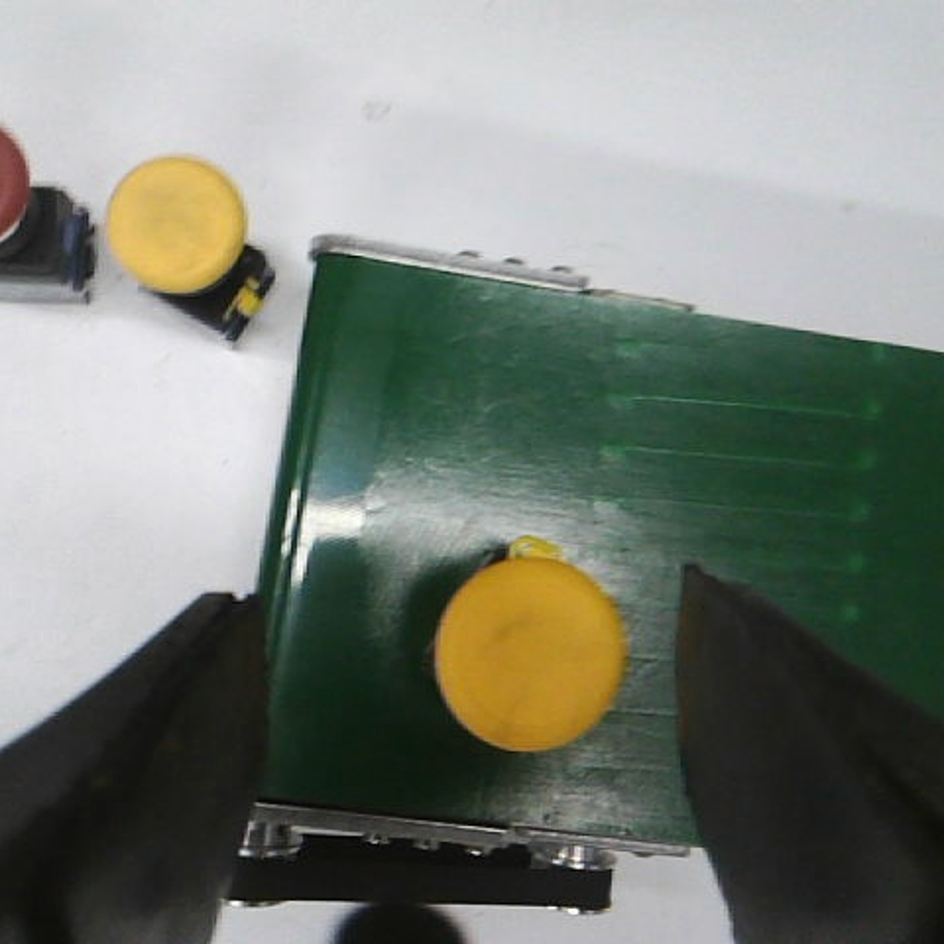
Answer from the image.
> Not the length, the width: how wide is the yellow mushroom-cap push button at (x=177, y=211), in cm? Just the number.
3.7
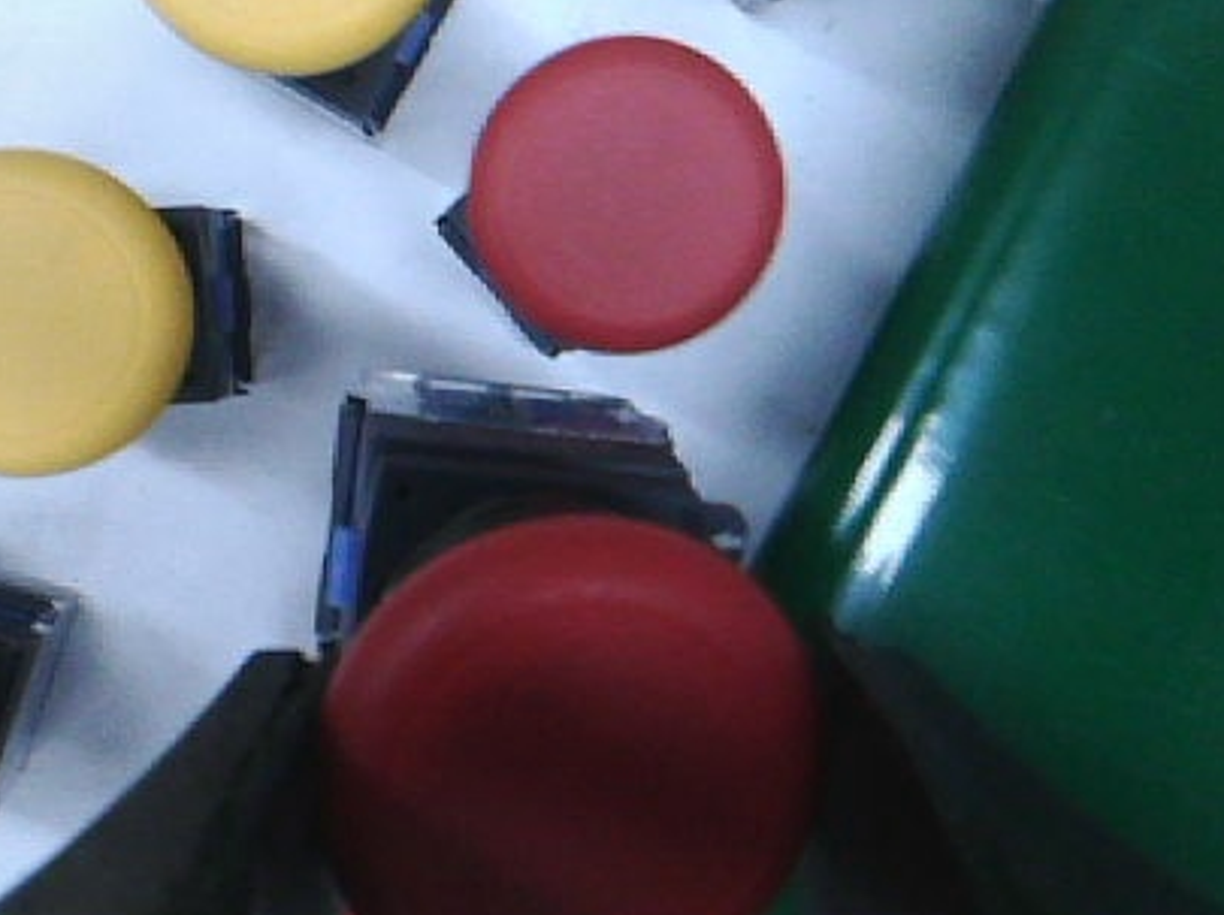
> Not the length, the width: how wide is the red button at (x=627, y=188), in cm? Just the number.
3.8
